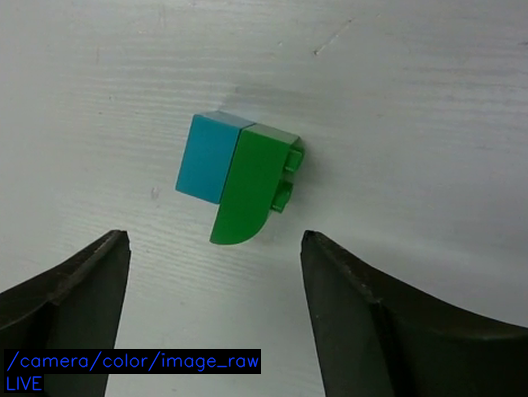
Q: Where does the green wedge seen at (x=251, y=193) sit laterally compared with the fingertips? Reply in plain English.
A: About 1.4 cm to the right, I think.
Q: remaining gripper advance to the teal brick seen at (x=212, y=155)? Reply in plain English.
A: The teal brick seen at (x=212, y=155) is 3.5 cm ahead.
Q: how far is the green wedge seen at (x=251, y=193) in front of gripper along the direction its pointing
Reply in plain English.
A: The green wedge seen at (x=251, y=193): 2.4 cm.
